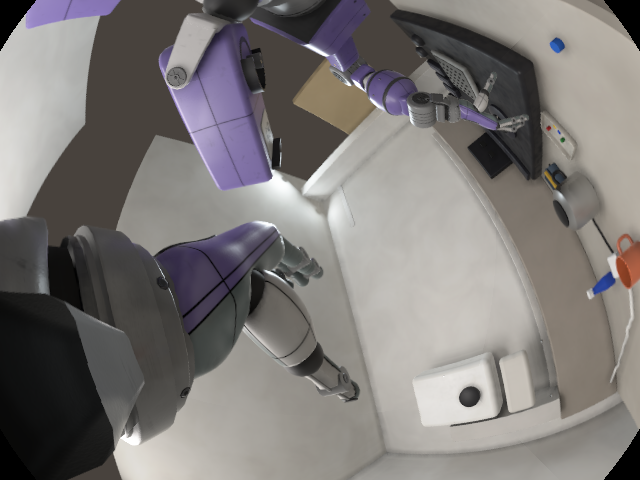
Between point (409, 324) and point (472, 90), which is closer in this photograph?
point (472, 90)

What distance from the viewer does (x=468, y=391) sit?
0.714 metres

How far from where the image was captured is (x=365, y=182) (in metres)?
1.832

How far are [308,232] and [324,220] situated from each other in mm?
294

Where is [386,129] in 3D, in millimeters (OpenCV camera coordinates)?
(532, -884, 1589)

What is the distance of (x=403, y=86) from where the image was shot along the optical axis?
409 millimetres

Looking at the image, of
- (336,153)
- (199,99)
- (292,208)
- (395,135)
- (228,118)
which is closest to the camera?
(199,99)

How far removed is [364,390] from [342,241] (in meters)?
1.242

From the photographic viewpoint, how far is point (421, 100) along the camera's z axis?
1.268 feet

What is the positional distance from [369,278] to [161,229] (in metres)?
1.466

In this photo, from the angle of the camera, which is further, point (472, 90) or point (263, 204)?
point (263, 204)

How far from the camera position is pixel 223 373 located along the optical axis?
927mm

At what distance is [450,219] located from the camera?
1210mm

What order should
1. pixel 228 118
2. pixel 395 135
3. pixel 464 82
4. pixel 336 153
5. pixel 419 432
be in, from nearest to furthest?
pixel 228 118, pixel 464 82, pixel 419 432, pixel 395 135, pixel 336 153

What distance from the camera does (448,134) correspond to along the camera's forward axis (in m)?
1.122

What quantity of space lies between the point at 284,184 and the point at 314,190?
28.8 cm

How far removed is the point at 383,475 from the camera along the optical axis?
0.804 metres

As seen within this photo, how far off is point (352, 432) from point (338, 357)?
1.887 ft

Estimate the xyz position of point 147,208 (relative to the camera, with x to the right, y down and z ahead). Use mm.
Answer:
(-1061, -194, 1083)

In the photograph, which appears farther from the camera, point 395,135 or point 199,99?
point 395,135

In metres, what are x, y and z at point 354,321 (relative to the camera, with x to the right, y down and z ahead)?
(0.273, 0.645, 1.678)

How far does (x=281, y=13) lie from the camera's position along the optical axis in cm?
21.5

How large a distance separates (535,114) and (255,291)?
0.818m
